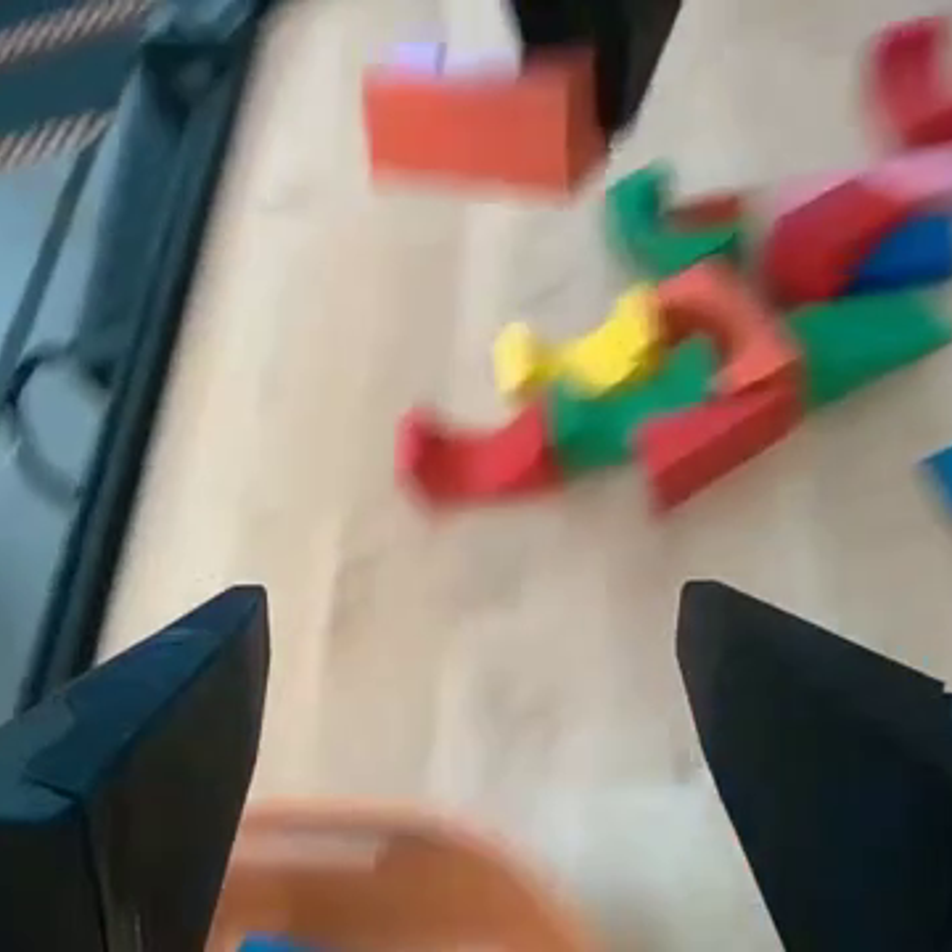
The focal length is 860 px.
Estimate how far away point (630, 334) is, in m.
0.34
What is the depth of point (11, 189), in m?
2.23
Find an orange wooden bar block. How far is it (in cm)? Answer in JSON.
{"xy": [495, 130], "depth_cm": 21.4}
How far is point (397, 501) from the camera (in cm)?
36.9
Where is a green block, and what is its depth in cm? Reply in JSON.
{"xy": [662, 249], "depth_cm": 35.0}
